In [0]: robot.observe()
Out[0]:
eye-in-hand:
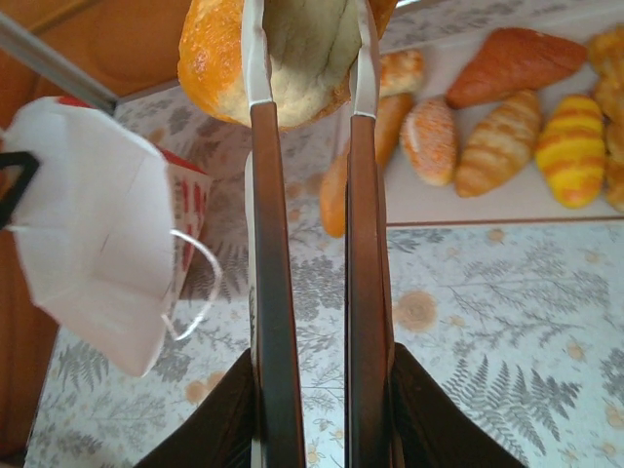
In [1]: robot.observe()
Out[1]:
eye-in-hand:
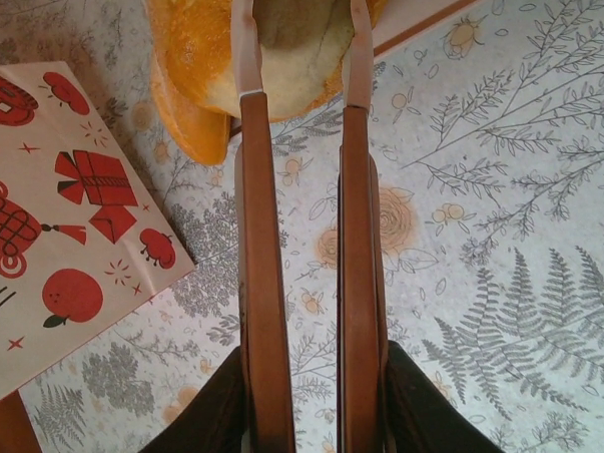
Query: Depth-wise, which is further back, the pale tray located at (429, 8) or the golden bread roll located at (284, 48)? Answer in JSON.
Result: {"value": "pale tray"}
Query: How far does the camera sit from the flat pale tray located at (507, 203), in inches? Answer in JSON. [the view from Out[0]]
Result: {"value_in": 16.4}
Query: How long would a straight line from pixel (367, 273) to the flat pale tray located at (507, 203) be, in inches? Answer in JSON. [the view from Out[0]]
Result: {"value_in": 15.3}
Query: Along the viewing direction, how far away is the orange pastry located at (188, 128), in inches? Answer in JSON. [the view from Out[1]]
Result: {"value_in": 10.5}
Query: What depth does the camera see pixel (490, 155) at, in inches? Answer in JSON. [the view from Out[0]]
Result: {"value_in": 15.8}
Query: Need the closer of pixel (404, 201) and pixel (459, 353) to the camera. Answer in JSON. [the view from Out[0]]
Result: {"value": "pixel (459, 353)"}
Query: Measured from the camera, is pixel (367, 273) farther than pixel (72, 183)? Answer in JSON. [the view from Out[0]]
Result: {"value": false}
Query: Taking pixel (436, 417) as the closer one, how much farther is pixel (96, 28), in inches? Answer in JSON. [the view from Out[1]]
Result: {"value_in": 12.2}
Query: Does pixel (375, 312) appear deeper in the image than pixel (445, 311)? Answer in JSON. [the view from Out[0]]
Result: {"value": false}
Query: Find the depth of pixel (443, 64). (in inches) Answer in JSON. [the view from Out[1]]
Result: {"value_in": 9.0}
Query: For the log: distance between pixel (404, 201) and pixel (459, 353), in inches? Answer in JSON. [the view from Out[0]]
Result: {"value_in": 7.3}
